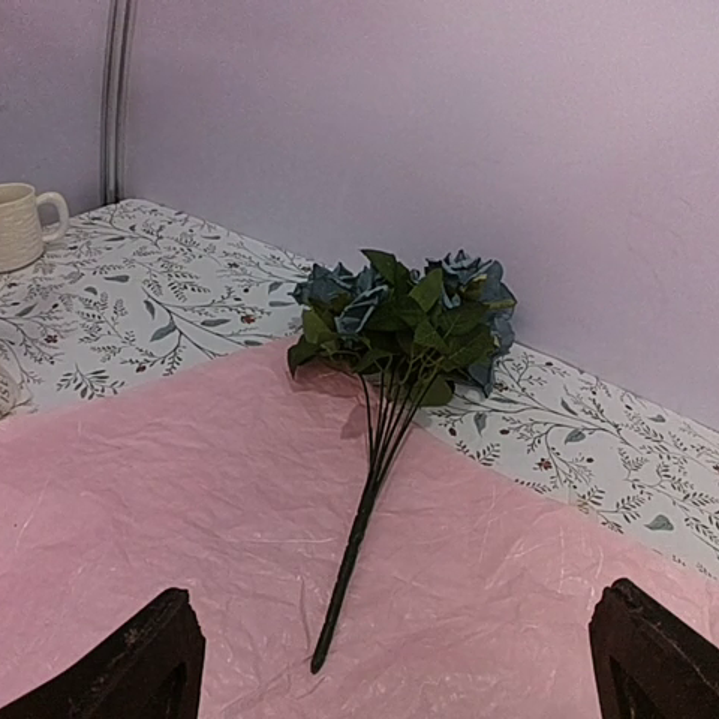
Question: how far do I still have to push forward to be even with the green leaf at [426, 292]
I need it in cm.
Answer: 36.0 cm forward.

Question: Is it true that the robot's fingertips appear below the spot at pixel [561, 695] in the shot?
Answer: No.

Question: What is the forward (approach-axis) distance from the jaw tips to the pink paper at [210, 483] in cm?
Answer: Still 19.7 cm.

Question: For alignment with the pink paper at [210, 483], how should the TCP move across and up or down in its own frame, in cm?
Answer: It's 12.3 cm left and 13.0 cm down.

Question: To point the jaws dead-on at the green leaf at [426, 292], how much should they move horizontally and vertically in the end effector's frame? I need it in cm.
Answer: Go 3.2 cm right and 5.0 cm down.

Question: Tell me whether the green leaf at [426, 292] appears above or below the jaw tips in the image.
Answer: In the image, the green leaf at [426, 292] is above the jaw tips.

